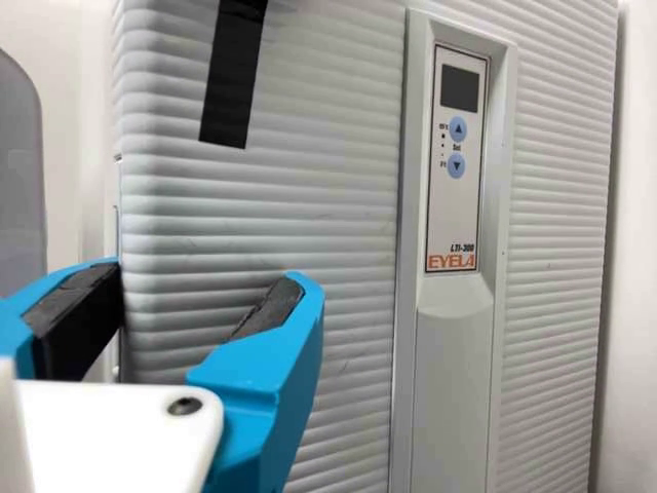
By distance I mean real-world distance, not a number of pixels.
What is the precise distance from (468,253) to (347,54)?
0.114 m

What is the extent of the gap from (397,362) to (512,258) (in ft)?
0.291

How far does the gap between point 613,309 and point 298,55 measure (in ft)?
0.837

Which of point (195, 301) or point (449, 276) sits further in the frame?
point (449, 276)

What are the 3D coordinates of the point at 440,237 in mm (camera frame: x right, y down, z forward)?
(55, -4, 227)

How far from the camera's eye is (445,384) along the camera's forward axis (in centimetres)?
23.1

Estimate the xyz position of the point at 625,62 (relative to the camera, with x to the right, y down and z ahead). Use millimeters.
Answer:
(187, -116, 292)

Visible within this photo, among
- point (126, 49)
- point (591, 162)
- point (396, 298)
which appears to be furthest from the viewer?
point (591, 162)

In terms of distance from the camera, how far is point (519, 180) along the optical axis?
248mm

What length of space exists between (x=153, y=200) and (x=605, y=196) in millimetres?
267

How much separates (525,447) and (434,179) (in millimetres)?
165

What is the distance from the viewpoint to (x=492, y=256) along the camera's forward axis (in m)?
0.241

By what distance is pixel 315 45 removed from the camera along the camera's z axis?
0.602 ft

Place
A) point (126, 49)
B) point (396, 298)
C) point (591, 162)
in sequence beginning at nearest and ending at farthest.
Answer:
point (126, 49) → point (396, 298) → point (591, 162)

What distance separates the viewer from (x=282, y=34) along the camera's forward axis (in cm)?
17.6

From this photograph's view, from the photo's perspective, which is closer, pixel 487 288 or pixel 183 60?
pixel 183 60

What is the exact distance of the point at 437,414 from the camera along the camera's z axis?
23.0cm

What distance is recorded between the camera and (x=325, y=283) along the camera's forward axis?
0.639 ft

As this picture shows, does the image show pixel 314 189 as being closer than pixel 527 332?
Yes

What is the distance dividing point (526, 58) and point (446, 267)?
11.8cm

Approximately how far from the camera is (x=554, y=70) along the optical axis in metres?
0.254

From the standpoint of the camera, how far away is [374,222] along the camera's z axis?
0.672 ft

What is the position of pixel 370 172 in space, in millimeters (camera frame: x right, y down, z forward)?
(18, -32, 201)
